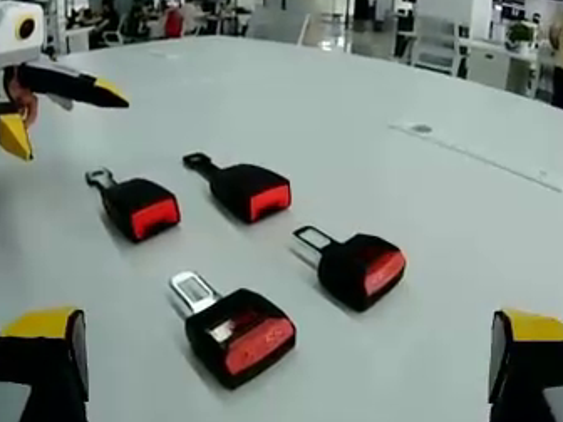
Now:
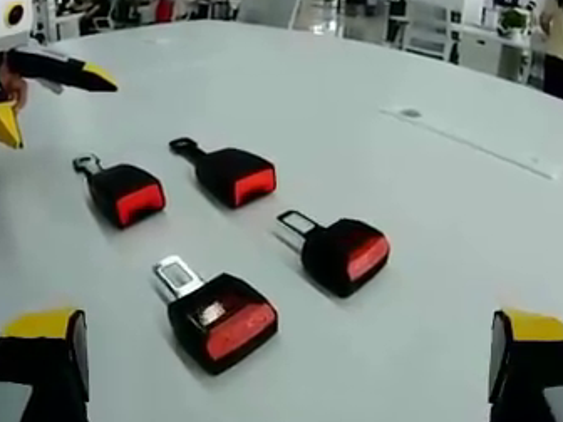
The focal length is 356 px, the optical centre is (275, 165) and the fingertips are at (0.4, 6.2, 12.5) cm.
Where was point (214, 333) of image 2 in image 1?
[233, 347]
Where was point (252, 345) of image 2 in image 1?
[270, 360]
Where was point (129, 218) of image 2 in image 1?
[144, 232]
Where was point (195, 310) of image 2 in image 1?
[213, 325]
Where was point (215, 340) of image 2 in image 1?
[234, 355]
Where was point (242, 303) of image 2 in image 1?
[260, 318]
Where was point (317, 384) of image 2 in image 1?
[334, 397]
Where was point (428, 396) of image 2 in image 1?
[441, 407]
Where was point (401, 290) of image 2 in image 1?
[416, 304]
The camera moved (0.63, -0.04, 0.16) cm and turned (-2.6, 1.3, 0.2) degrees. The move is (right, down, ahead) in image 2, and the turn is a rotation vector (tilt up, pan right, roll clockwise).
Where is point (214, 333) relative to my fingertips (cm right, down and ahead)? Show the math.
In image 1: (233, 347)
Lens distortion: too large to triangulate
Depth ≈ 17.0 cm
Right of the camera ≈ -3.2 cm
Down from the camera ≈ 8.8 cm
Offset = (right, down, depth) − fingertips = (-3.2, 8.8, 17.0) − (0.4, 6.2, 12.5) = (-3.6, 2.6, 4.5) cm
Would closing now pinch that exact spot? no
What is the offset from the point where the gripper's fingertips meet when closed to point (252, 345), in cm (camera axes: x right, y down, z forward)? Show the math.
In image 1: (270, 360)
Lens distortion: too large to triangulate
Depth ≈ 18.5 cm
Right of the camera ≈ -1.3 cm
Down from the camera ≈ 10.3 cm
Offset = (right, down, depth) − fingertips = (-1.3, 10.3, 18.5) − (0.4, 6.2, 12.5) = (-1.7, 4.1, 6.0) cm
Would closing now pinch that exact spot? no
